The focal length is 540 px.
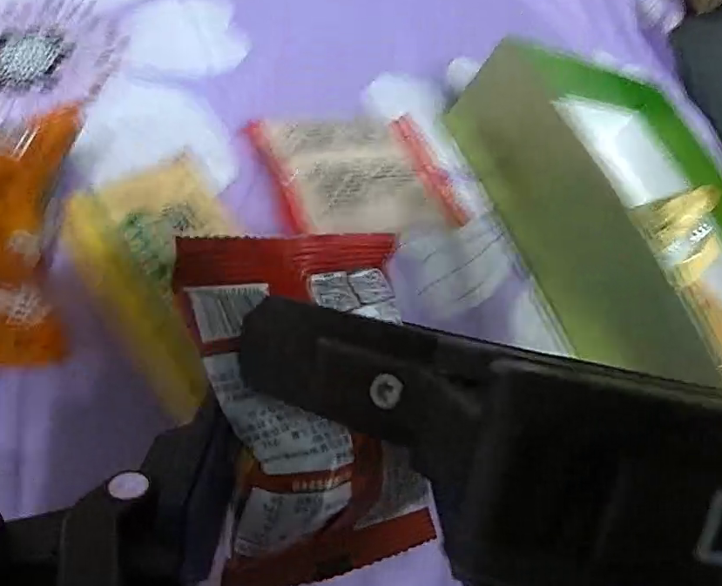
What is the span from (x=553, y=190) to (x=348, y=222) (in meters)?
0.100

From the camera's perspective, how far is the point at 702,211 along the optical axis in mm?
274

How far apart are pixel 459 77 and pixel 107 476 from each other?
0.319 m

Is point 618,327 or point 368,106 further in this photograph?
point 368,106

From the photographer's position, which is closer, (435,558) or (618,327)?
(435,558)

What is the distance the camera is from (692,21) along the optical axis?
706 millimetres

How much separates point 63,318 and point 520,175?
212 millimetres

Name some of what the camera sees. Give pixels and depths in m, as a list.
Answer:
- red snack packet (279,431): 0.099 m
- yellow cracker pack (149,240): 0.164 m
- beige packet (358,184): 0.227 m
- green box (619,223): 0.210 m

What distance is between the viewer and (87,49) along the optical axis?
21.2cm

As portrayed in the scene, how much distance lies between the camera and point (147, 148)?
7.91 inches

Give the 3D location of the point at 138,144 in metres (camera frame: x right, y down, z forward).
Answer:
(-0.091, -0.060, 0.200)

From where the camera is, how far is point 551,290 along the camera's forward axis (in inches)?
9.77

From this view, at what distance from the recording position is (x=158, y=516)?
76 mm

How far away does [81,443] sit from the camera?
13.7 cm

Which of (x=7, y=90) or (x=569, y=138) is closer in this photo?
(x=7, y=90)

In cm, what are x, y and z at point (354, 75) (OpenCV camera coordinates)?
(-0.3, -12.4, 28.7)

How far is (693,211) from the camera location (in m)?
0.273

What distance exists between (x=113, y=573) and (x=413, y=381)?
0.050 m
